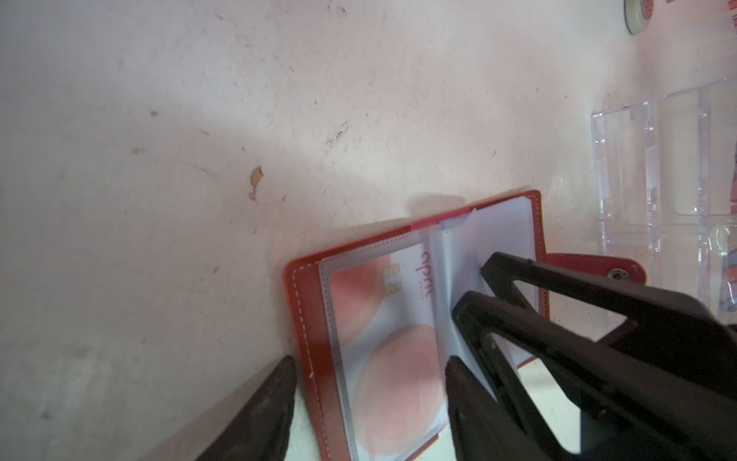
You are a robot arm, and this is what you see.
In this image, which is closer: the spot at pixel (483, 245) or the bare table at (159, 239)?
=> bare table at (159, 239)
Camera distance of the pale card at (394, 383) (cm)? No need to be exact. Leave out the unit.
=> 12
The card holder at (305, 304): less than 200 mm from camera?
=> Yes
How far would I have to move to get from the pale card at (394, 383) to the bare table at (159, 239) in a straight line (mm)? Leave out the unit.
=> 104
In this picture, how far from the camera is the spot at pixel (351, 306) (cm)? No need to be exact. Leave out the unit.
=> 10
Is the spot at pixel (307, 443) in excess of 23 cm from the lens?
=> No
